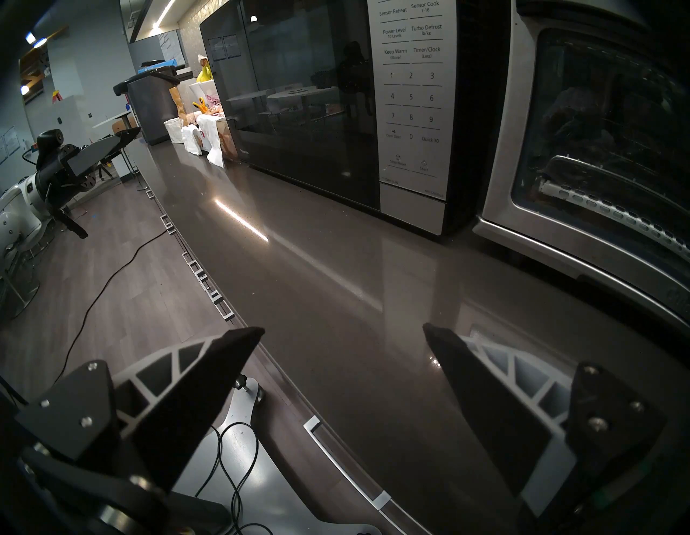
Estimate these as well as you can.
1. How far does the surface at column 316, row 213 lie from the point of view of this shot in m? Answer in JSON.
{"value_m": 0.38}
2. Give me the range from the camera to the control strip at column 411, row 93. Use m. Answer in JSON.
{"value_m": 0.21}
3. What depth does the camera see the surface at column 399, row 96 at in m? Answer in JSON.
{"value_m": 0.22}
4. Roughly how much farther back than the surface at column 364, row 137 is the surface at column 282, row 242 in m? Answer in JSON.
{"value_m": 0.05}
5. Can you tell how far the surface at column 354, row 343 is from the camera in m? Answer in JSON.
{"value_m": 0.21}
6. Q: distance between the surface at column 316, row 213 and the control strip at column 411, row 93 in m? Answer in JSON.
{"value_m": 0.20}
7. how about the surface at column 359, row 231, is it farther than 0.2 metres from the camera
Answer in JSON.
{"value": true}
